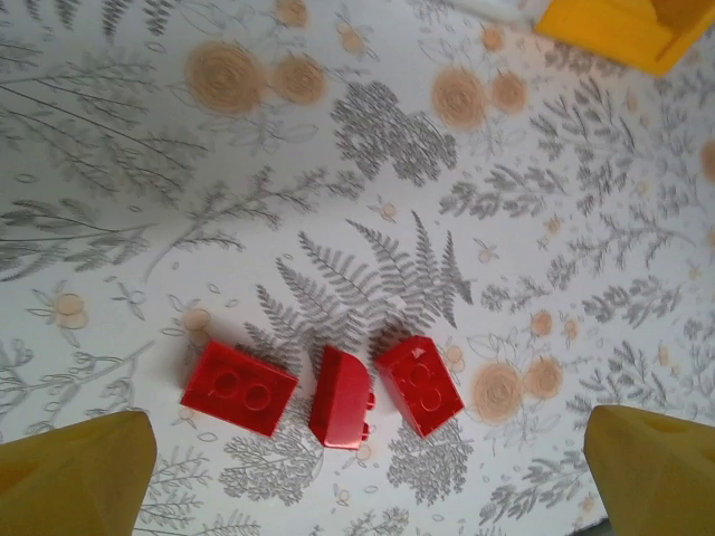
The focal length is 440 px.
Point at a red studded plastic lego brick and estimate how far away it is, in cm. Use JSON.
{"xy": [235, 388], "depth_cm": 20.9}
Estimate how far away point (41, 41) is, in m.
0.204
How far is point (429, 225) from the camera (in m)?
0.274
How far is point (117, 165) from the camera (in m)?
0.214
